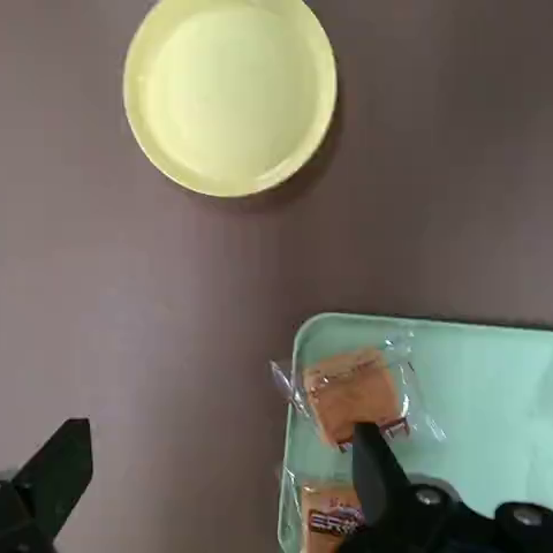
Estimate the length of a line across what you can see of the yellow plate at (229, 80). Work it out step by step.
Real size ≈ 18.6 cm
Edges: (123, 98), (335, 98)
Apparent size = 335 - 123 = 212 px
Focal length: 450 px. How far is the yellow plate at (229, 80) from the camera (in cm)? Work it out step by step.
Distance = focal length * real size / apparent size = 450 * 18.6 / 212 = 39.5 cm
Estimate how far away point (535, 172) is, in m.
0.39
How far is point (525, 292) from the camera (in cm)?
40.5
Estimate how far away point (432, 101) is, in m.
0.39
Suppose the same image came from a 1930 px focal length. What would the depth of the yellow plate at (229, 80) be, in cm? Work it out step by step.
Distance = focal length * real size / apparent size = 1930 * 18.6 / 212 = 169.3 cm
